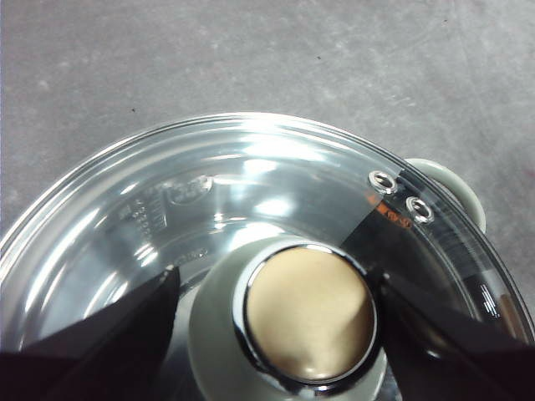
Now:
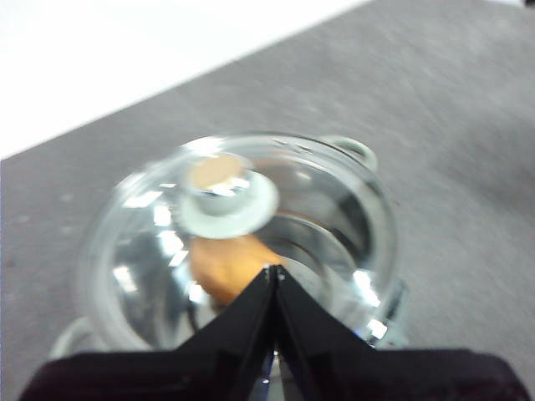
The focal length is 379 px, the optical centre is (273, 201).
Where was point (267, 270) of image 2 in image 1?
on the gripper
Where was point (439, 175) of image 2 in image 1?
[482, 200]
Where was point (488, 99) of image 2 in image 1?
out of view
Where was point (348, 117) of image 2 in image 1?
[383, 76]
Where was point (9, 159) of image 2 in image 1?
out of view
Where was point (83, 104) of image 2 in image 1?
out of view
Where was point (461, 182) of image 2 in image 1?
[505, 218]
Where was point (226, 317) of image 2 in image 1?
on the gripper
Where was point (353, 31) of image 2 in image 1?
out of view
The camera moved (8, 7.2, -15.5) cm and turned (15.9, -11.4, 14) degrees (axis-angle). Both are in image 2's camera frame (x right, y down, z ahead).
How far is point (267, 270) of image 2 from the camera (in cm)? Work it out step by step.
Match in image 1: it moves with the camera, so can't triangulate
Depth ≈ 12.5 cm
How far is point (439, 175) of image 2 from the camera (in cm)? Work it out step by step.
Match in image 1: (482, 200)
Lens distortion: small
Corrected for the turn = (482, 200) rotated by (-15.9, 11.4, -14) degrees = (606, 244)
Parallax in x = 606 − 439 = 167 px
Pixels from centre = 606 − 273 = 333 px
Depth = (focal length × move right − pixels from centre × move ahead) ÷ parallax = (379 × 8 − 333 × (-15.5)) ÷ 167 = (3032 − (-5161.5)) ÷ 167 = 8193.5 ÷ 167 = 49.1 cm
